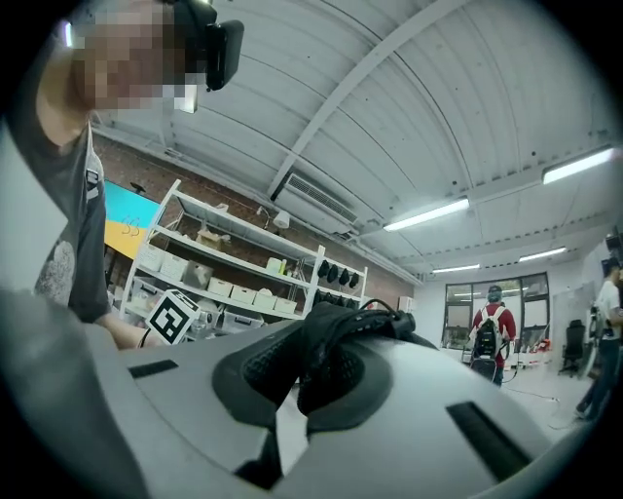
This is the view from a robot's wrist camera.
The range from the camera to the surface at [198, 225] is 1.9 metres.
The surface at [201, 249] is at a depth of 1.3 metres.
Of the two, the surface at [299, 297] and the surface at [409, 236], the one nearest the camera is the surface at [299, 297].
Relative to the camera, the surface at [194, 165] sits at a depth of 1.8 metres.
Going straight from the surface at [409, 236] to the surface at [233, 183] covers 3.6 metres.
